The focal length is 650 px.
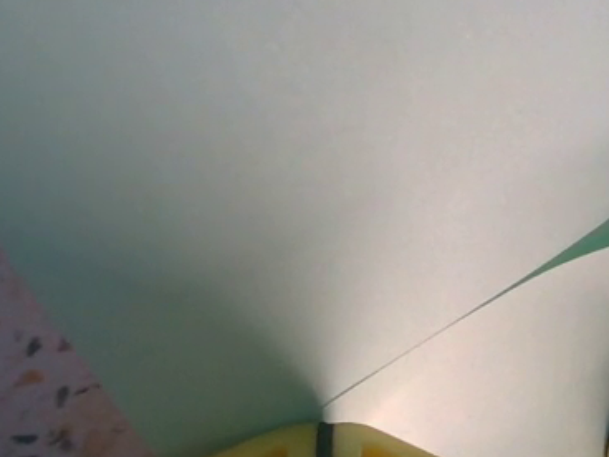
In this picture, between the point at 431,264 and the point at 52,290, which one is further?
the point at 431,264

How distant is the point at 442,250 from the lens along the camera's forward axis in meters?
0.093

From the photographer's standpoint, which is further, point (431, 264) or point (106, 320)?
point (431, 264)

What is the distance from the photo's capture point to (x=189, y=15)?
6.1 centimetres

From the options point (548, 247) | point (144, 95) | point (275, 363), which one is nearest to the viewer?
point (144, 95)

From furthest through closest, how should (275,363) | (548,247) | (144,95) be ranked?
(548,247)
(275,363)
(144,95)

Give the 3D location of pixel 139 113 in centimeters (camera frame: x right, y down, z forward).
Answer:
(-1.6, -1.1, 6.2)

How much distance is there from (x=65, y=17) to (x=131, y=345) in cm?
3.5

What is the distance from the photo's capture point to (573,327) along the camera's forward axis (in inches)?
4.79

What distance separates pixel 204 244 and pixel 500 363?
0.065 m

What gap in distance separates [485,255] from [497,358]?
23mm

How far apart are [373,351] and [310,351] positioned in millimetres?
12

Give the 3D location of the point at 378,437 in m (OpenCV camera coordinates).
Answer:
(0.010, 0.027, 0.084)

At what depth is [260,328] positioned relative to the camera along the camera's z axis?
0.263 ft

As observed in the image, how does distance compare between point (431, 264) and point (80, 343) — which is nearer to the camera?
point (80, 343)

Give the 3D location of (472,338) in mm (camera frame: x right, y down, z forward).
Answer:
(28, 18, 105)

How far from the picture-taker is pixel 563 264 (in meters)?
0.111

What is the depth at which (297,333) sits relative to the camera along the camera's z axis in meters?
0.084

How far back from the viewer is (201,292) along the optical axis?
74 millimetres

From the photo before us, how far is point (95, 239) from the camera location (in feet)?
0.213

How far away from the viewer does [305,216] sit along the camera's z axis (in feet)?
0.254

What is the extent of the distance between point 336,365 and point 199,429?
21mm
